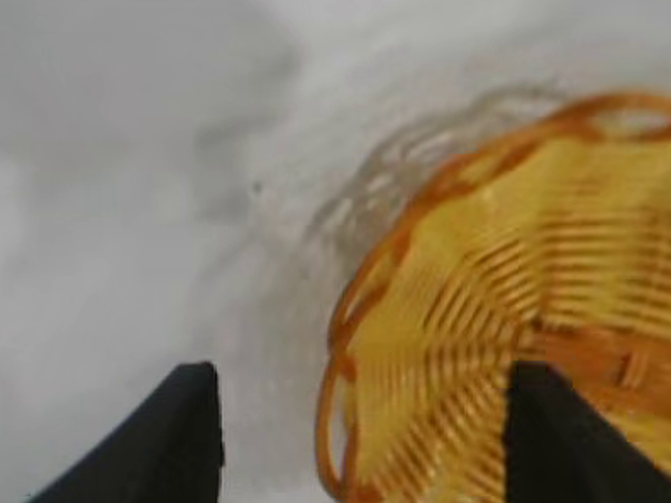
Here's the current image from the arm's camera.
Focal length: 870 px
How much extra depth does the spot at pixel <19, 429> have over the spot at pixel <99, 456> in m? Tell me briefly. It's 0.120 metres farther away.
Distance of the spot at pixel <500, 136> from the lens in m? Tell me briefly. It's roughly 0.209 metres from the lens.
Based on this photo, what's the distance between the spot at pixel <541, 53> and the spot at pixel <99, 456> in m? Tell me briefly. Straight line: 0.154 metres.
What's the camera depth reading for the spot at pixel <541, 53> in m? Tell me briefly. About 0.210 metres from the camera.
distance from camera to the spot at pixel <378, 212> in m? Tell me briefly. 0.213 metres, roughly.
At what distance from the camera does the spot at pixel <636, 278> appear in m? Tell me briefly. It's about 0.205 metres away.
